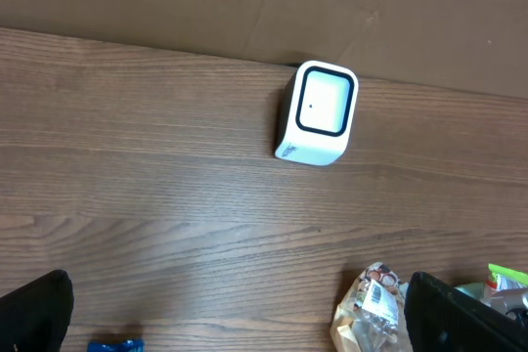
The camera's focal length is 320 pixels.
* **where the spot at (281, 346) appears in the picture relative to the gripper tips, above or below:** below
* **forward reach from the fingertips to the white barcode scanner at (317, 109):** 13.5 in
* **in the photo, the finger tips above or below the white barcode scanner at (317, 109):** below
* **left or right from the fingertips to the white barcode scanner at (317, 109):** right
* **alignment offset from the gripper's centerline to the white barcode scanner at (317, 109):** right by 4.2 in / down by 1.2 in
